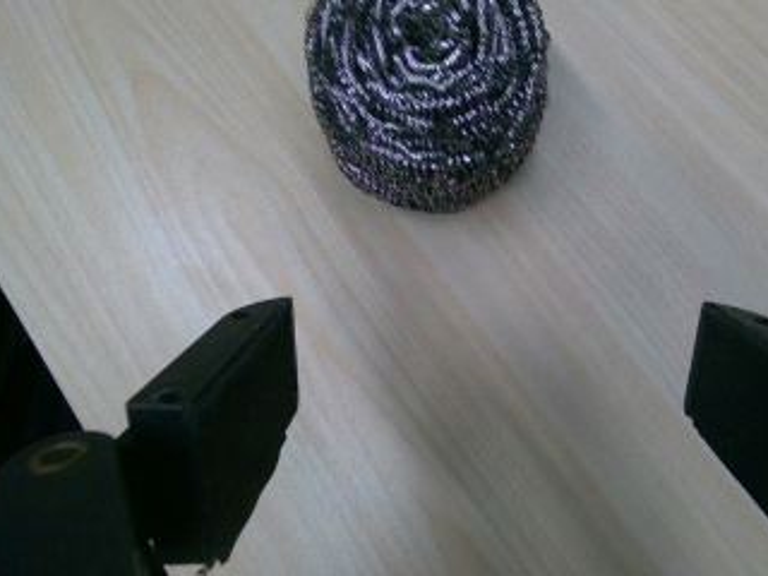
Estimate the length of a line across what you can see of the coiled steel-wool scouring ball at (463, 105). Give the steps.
Physical span ~ 5.2 cm
Opposite edges: (315, 105), (543, 105)
Apparent span = 543 - 315 = 228 px
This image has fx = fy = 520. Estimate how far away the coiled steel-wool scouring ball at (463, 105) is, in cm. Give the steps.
Depth = focal length * physical span / apparent span = 520 * 5.2 / 228 = 11.9 cm
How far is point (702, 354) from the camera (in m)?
0.090
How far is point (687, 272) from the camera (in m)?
0.140
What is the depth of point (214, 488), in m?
0.066
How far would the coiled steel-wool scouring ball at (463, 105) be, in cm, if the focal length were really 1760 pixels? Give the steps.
Depth = focal length * physical span / apparent span = 1760 * 5.2 / 228 = 40.1 cm
